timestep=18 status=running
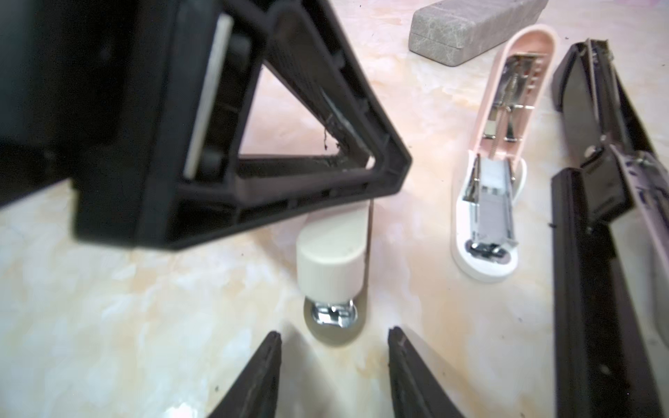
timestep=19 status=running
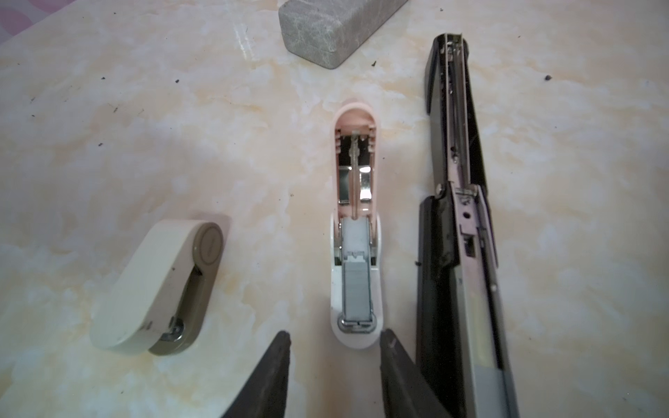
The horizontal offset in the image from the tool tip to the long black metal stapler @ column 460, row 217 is 67 mm right.
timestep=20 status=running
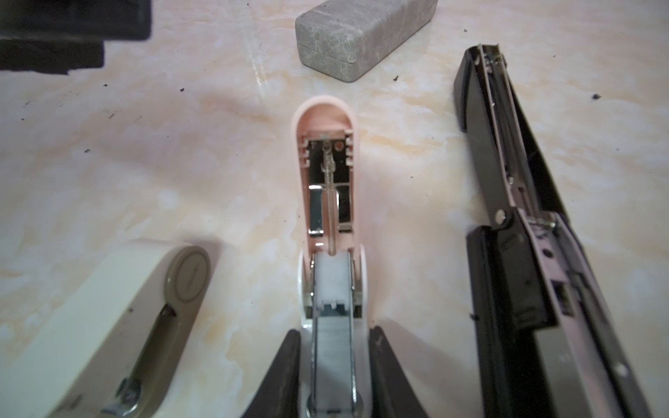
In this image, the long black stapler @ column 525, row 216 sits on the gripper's right.
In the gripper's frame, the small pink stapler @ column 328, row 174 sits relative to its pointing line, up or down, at 61 mm up.
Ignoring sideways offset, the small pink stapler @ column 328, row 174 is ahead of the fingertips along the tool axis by 17 mm.
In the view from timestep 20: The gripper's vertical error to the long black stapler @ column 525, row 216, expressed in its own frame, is 42 mm up.
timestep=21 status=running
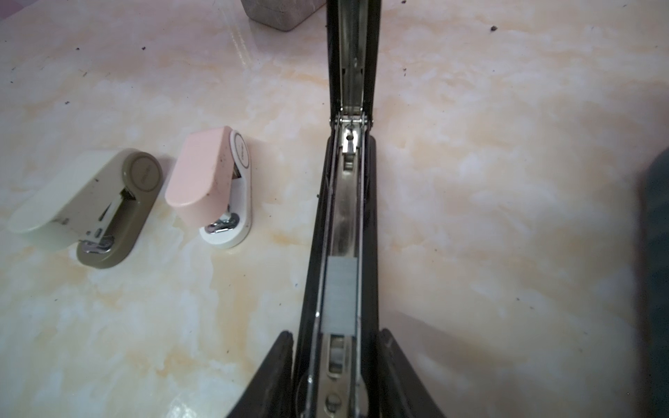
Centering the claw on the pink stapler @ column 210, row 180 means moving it 55 mm left and 50 mm up.
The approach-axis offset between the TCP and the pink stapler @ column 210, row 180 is 41 mm.
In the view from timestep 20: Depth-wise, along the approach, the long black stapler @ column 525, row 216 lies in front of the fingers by 22 mm.
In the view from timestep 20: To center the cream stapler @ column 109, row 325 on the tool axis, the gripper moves 69 mm left and 24 mm up.
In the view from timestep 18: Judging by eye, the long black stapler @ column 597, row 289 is 98 mm from the camera.
